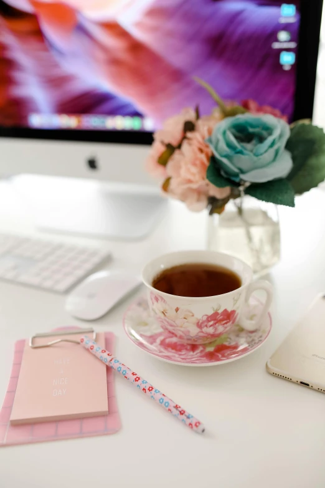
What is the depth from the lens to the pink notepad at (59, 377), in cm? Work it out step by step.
Edges: (16, 387), (107, 387)
Real span parallel to the image plane ≈ 8.1 cm
Span in pixels = 107 - 16 = 91 px
Focal length ≈ 450 px
Depth = focal length · real span / span in pixels = 450 · 8.1 / 91 = 40.1 cm
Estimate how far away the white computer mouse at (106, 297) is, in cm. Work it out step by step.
Edges: (72, 316), (126, 271)
Real span parallel to the image plane ≈ 8.6 cm
Span in pixels = √((126 - 72)² + (316 - 271)²) = 70 px
Depth = focal length · real span / span in pixels = 450 · 8.6 / 70 = 55.3 cm
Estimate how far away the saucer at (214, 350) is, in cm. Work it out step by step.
Edges: (123, 321), (266, 339)
Real span parallel to the image plane ≈ 14.1 cm
Span in pixels = √((266 - 123)² + (339 - 321)²) = 144 px
Depth = focal length · real span / span in pixels = 450 · 14.1 / 144 = 44.1 cm
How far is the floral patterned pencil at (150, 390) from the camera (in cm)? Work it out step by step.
Edges: (81, 338), (203, 431)
Real span parallel to the image plane ≈ 13.5 cm
Span in pixels = √((203 - 81)² + (431 - 338)²) = 153 px
Depth = focal length · real span / span in pixels = 450 · 13.5 / 153 = 39.7 cm
